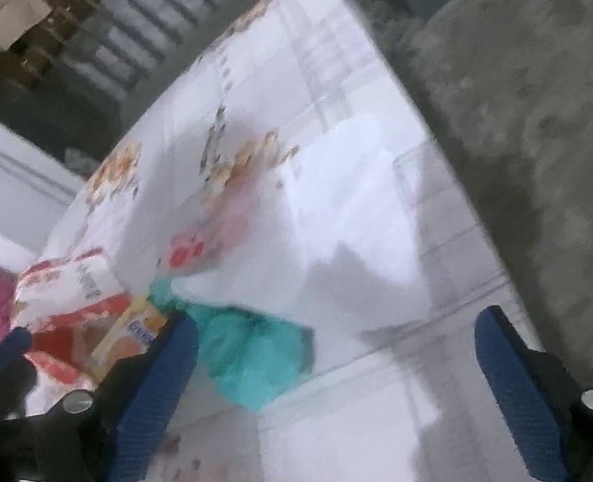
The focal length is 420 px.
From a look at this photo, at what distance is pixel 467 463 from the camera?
0.473 ft

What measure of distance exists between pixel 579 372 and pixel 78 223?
77.8 centimetres

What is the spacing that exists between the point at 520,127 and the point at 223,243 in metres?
0.65

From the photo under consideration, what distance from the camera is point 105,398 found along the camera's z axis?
8.0 cm

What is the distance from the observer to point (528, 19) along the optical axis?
0.75m

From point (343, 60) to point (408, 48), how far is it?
787mm

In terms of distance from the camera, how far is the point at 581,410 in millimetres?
66

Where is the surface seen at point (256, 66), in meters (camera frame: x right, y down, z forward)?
(-0.042, -0.171, 0.390)

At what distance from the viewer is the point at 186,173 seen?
39.9 centimetres

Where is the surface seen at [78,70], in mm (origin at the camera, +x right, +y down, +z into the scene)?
(-1400, -1031, 2230)

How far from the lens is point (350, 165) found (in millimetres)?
259

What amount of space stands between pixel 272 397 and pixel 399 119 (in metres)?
0.18

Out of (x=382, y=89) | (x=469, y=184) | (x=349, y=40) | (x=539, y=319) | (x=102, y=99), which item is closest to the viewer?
(x=382, y=89)

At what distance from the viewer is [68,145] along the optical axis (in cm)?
181.2

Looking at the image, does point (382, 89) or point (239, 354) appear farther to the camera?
point (382, 89)

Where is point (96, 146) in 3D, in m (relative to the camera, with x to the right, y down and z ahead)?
(-1.107, -0.491, 2.076)

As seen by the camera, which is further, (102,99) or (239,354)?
(102,99)

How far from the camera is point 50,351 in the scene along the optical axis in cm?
33.9

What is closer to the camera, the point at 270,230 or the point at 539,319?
the point at 270,230

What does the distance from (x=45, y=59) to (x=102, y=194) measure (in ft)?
7.30

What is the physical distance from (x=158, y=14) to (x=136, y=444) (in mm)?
2556

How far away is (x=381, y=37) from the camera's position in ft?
3.46

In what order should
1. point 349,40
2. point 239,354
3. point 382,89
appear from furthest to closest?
1. point 349,40
2. point 382,89
3. point 239,354
